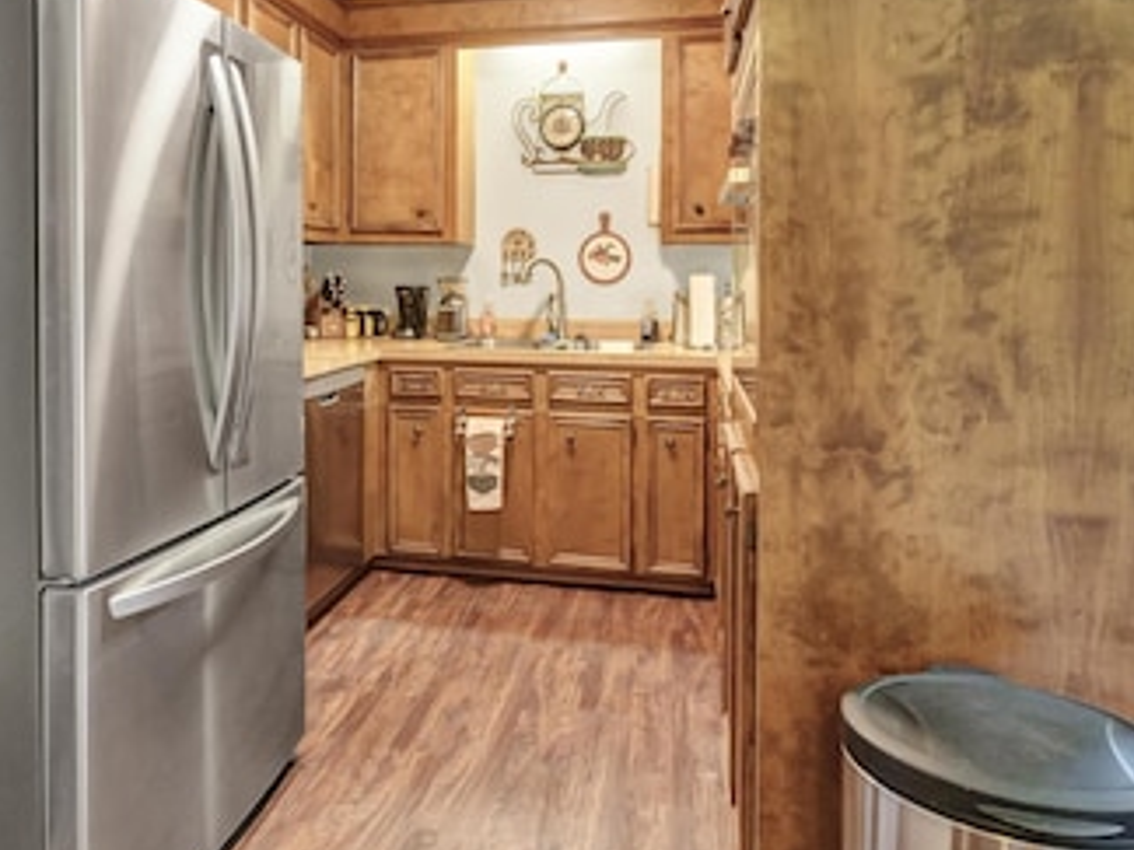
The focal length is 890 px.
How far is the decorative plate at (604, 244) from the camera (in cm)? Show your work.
Opposite edges: (604, 210), (604, 286)
True size ≈ 37.2 cm
Size in the image = 286 - 210 = 76 px
Distance = focal length * true size / size in the image = 890 * 37.2 / 76 = 435.6 cm
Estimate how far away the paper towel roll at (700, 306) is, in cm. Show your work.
Opposite edges: (702, 272), (702, 350)
True size ≈ 35.1 cm
Size in the image = 350 - 272 = 78 px
Distance = focal length * true size / size in the image = 890 * 35.1 / 78 = 400.5 cm
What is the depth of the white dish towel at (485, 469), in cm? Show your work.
Opposite edges: (484, 415), (484, 512)
True size ≈ 40.5 cm
Size in the image = 512 - 415 = 97 px
Distance = focal length * true size / size in the image = 890 * 40.5 / 97 = 371.6 cm
